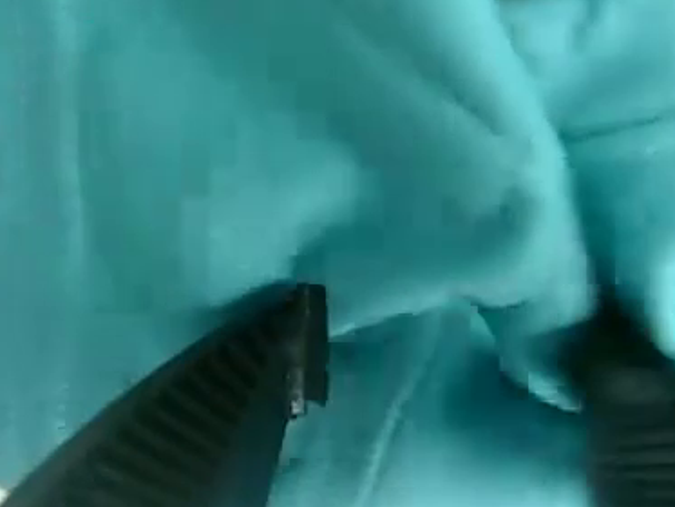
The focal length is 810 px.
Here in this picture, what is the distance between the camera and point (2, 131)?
13.8cm

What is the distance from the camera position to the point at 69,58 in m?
0.130

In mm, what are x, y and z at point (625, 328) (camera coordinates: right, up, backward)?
(41, -11, -116)

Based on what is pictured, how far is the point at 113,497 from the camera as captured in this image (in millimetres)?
91

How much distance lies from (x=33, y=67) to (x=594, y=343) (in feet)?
0.317

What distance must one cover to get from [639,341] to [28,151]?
101mm

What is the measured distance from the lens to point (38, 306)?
0.145 meters

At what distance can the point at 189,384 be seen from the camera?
0.354ft

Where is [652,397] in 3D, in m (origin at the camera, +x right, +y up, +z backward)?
(0.039, -0.018, -0.101)

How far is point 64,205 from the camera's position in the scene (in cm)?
13.9

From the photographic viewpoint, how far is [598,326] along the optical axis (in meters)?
0.118

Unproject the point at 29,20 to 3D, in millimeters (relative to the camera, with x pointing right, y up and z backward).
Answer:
(-48, 37, -129)

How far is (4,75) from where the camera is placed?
5.28 inches

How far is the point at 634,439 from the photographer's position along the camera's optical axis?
9.4 centimetres
